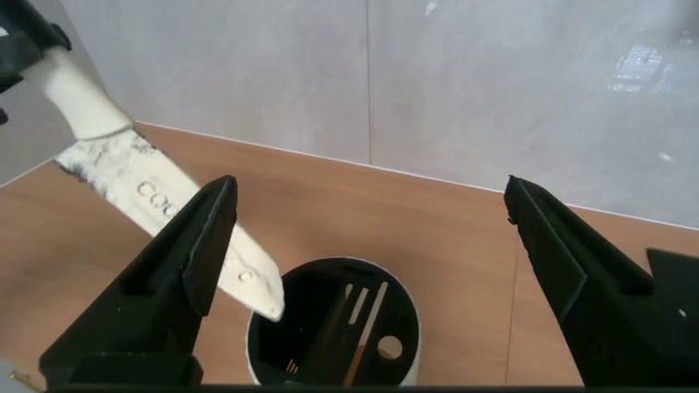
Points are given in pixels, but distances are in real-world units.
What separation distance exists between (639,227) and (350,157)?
1.893 ft

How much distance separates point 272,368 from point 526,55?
1.835 ft

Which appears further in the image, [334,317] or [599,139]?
[599,139]

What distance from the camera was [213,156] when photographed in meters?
0.93

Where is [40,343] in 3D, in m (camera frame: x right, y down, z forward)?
(-0.475, 0.227, 0.543)

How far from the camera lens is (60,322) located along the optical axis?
56.8 cm

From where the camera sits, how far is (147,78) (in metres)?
0.93

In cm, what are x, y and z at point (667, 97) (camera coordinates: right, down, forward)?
(46.6, -14.4, 51.1)

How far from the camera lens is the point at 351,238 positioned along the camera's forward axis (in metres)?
0.68

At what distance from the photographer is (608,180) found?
620 millimetres

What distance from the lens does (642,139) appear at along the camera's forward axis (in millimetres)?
557

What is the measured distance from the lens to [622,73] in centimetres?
51.4

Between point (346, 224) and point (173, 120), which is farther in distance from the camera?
point (173, 120)

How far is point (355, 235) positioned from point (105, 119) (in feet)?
1.76

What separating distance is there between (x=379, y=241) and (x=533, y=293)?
0.880ft

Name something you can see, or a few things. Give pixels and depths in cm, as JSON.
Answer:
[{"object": "knife blade", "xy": [152, 189], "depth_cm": 20.0}, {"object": "holder", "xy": [328, 372], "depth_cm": 28.5}]

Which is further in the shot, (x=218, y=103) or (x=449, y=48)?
(x=218, y=103)

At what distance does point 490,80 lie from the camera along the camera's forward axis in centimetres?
59.2
